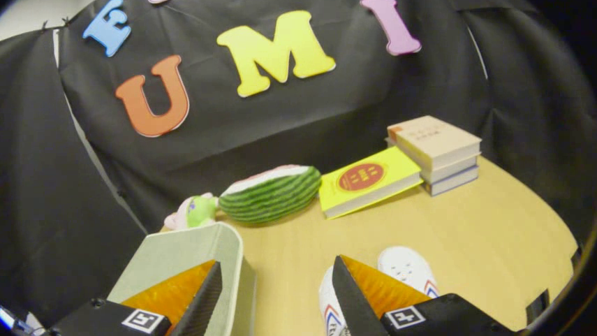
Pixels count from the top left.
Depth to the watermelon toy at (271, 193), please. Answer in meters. about 0.568 meters
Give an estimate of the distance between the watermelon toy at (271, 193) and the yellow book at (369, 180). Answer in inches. about 10.2 inches
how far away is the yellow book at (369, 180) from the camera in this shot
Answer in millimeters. about 557 millimeters
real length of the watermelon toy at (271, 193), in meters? about 0.292 meters
